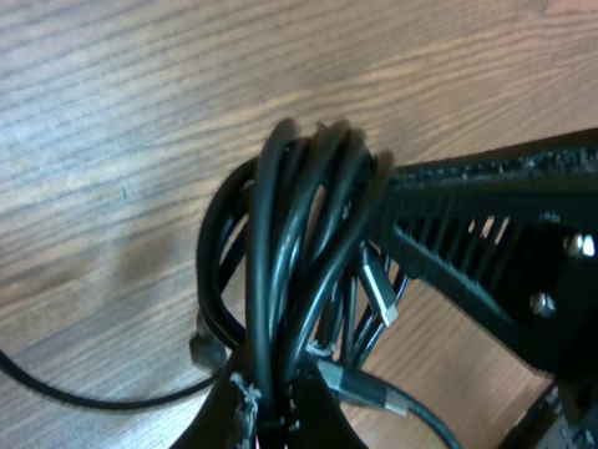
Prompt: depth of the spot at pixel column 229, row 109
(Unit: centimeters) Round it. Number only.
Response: 25

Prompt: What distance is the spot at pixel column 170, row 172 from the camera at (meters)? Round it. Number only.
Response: 0.23

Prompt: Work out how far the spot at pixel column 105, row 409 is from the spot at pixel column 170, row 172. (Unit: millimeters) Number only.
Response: 135

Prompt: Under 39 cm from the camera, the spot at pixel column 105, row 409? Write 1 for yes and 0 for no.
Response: 1

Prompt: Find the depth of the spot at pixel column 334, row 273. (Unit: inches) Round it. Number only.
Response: 4

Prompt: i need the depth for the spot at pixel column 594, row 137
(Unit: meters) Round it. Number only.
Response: 0.13

